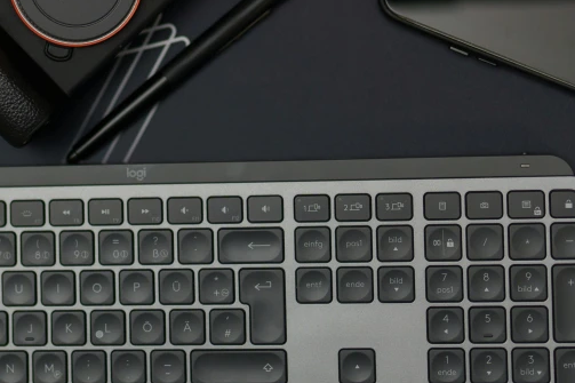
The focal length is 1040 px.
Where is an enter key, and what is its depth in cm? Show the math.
Pixel: (264, 304)
Edge pixels: (260, 269), (270, 344)
Size in the image = sqrt((270 - 260)^2 + (344 - 269)^2) = 76 px
True size ≈ 3.4 cm
Distance = focal length * true size / size in the image = 1040 * 3.4 / 76 = 46.5 cm
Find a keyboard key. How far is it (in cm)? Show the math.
Pixel: (238, 367)
Edge pixels: (191, 367), (286, 368)
Size in the image = sqrt((286 - 191)^2 + (368 - 367)^2) = 95 px
True size ≈ 4.2 cm
Distance = focal length * true size / size in the image = 1040 * 4.2 / 95 = 46.0 cm
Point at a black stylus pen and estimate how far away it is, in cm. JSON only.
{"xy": [196, 54], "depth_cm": 48.4}
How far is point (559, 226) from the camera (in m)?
0.46
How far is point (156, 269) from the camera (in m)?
0.46
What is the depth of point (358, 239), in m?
0.46
